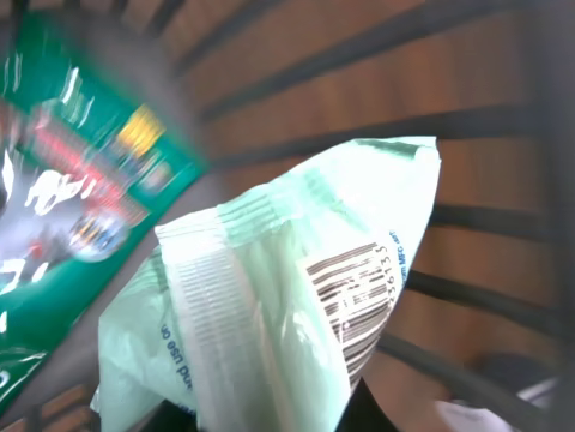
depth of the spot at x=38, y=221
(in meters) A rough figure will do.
0.22 meters
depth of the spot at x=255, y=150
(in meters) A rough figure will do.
0.23 meters
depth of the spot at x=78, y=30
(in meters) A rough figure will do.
0.22 meters
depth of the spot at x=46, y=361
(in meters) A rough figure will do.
0.23 meters
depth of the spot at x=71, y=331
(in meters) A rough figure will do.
0.23 meters
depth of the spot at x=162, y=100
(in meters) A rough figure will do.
0.25 meters
